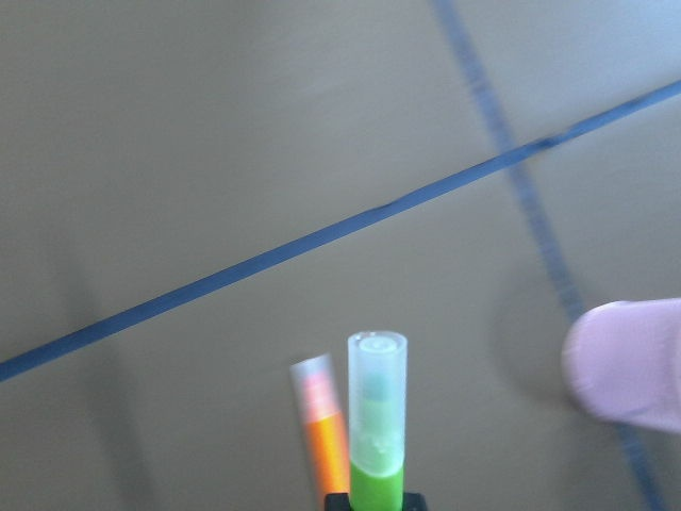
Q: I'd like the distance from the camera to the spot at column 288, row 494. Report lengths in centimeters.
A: 28.8 cm.
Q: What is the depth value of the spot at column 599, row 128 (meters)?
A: 0.355 m.
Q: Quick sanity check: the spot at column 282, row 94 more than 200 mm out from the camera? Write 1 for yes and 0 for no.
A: 1
